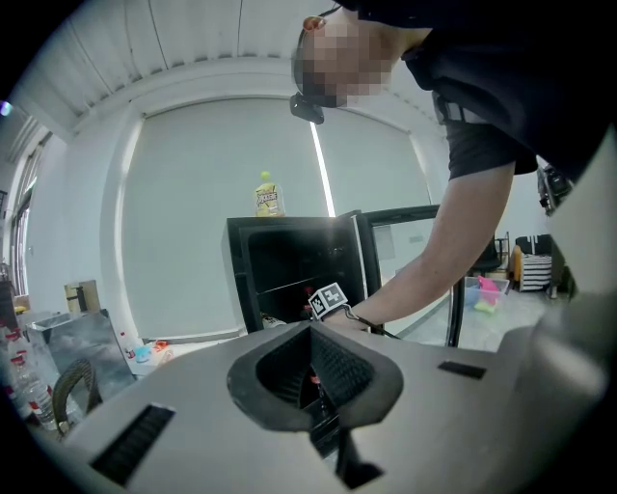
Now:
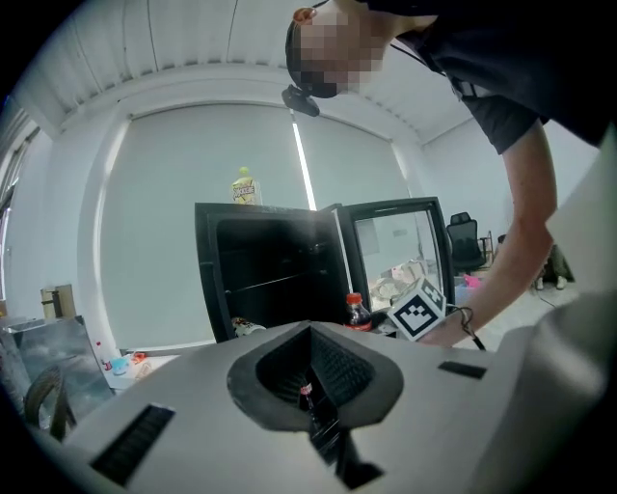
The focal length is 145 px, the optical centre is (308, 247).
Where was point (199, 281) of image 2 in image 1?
[221, 275]
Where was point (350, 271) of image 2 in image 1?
[366, 274]
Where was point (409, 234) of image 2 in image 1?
[424, 240]
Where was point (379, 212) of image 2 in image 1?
[396, 219]
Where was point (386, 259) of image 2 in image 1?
[401, 263]
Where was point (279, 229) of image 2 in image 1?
[302, 237]
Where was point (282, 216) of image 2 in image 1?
[305, 225]
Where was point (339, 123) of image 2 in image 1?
[356, 116]
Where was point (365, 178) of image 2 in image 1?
[383, 173]
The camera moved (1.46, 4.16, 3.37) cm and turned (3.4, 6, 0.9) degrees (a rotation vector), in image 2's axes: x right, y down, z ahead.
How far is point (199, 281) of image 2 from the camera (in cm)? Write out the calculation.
Match in image 1: (221, 275)
Lens distortion: too large to triangulate
Depth by eye ≈ 83.8 cm
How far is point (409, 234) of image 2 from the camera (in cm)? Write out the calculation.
Match in image 1: (424, 240)
Lens distortion: too large to triangulate
Depth by eye ≈ 46.6 cm
